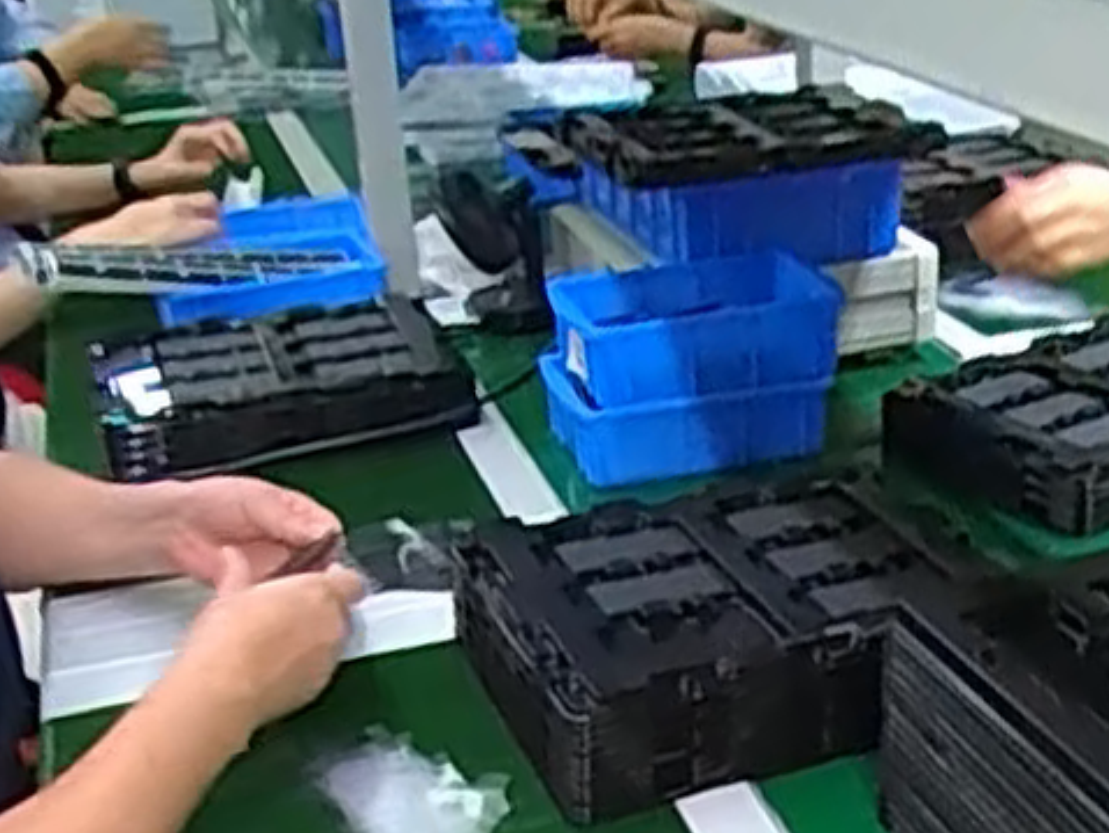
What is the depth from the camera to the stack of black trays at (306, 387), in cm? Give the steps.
Edge pixels: (98, 419), (460, 354)
Real span parallel to the image plane ≈ 30.0 cm
Span in pixels = √((460 - 98)² + (419 - 354)²) = 368 px
Focal length ≈ 1560 px
Depth = focal length · real span / span in pixels = 1560 · 30.0 / 368 = 127.2 cm
